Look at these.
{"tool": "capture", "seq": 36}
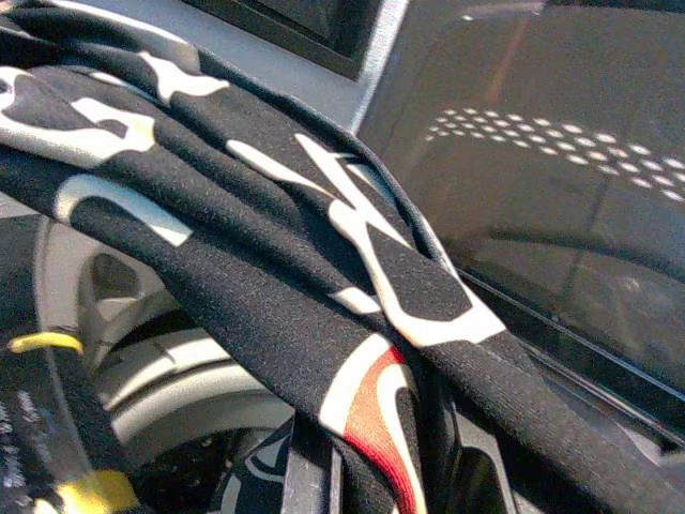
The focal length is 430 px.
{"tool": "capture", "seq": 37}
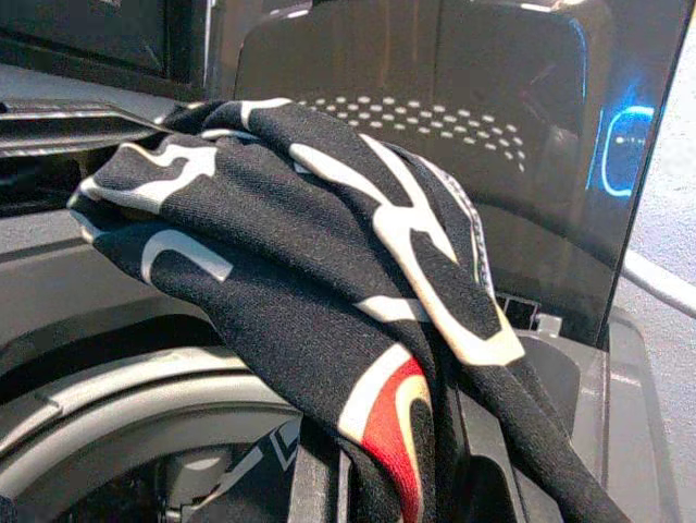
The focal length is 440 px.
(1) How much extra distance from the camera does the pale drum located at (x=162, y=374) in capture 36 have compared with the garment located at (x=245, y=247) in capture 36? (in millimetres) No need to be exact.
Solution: Looks like 262 mm.
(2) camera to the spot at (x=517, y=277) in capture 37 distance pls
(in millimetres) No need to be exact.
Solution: The depth is 328 mm.
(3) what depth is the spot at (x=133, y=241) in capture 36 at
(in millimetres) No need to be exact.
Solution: That's 72 mm.
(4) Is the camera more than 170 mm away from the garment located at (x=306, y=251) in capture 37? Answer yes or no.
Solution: no
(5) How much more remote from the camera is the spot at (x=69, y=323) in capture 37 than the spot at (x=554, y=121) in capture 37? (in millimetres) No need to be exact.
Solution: About 52 mm further away.
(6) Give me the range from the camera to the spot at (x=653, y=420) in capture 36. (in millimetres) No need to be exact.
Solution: Depth: 269 mm.
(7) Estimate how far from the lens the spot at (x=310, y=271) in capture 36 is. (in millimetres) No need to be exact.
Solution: 73 mm.
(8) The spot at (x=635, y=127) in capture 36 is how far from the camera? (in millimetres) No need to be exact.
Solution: Approximately 286 mm.
